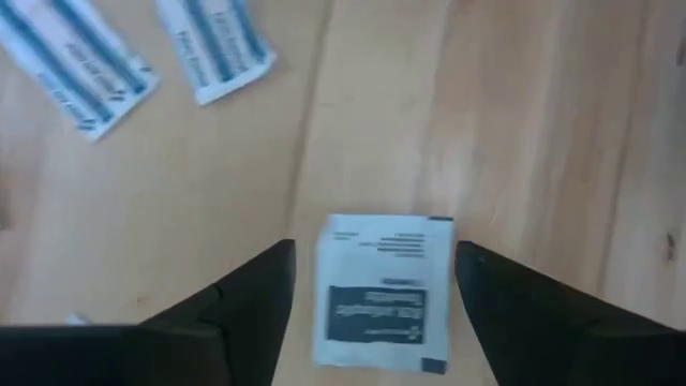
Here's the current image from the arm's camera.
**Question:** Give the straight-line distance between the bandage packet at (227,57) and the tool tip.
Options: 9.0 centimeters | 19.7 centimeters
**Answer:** 9.0 centimeters

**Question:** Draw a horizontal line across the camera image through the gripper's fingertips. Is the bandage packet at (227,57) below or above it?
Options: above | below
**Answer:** above

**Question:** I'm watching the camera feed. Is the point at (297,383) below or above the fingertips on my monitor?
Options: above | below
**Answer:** below

